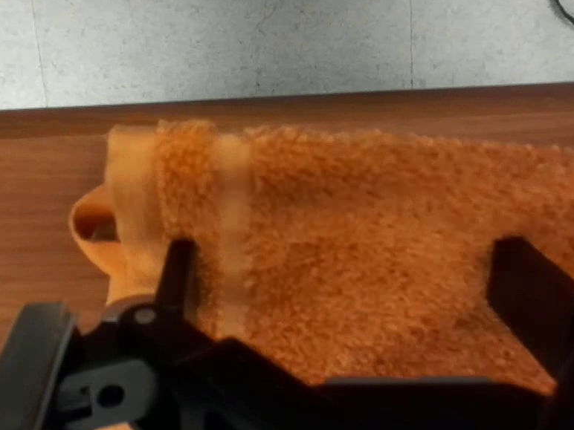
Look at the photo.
Query: Tell me the distance from the viewpoint to the surface at <412, 159>.
Result: Approx. 14.9 cm.
Query: How far is the surface at <292, 82> from me, looking through this camera?
Result: Approx. 88.1 cm.
Query: Compared with the surface at <477, 270>, is the surface at <13, 383> farther from the camera? Answer yes or no.
Result: No.
